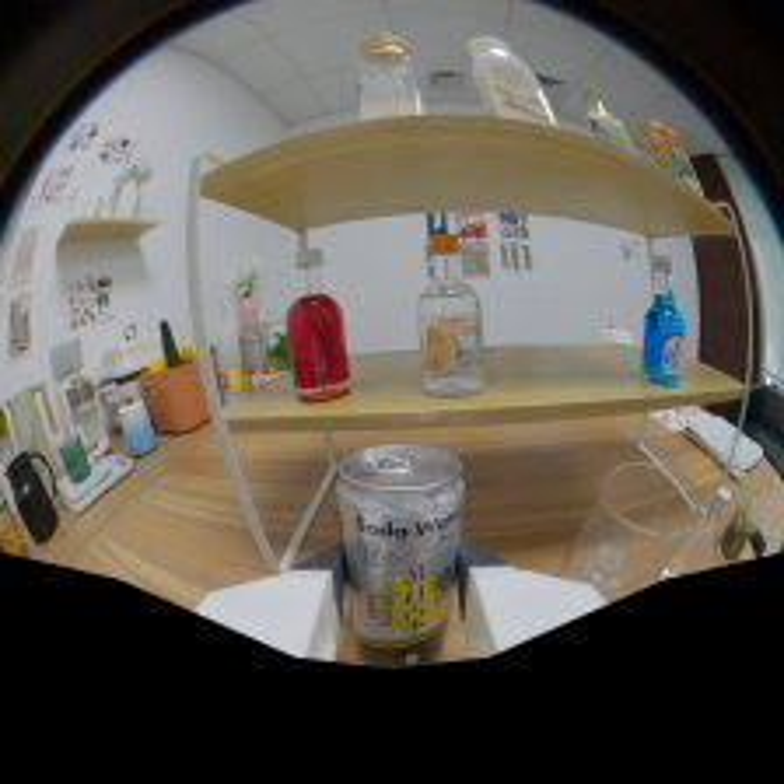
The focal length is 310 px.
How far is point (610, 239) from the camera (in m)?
1.585
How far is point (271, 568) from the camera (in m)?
0.220
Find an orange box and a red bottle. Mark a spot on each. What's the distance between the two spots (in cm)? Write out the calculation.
Orange box: at (176, 400), depth ≈ 53.7 cm
Red bottle: at (313, 323), depth ≈ 17.8 cm
Offset in the image plane ≈ 41.7 cm
Depth offset = 53.7 − 17.8 = 35.9 cm
Straight-line distance = √(offset in the image plane² + depth offset²) = √(41.7² + 35.9²) = 55.0 cm
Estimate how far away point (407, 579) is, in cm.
9.9
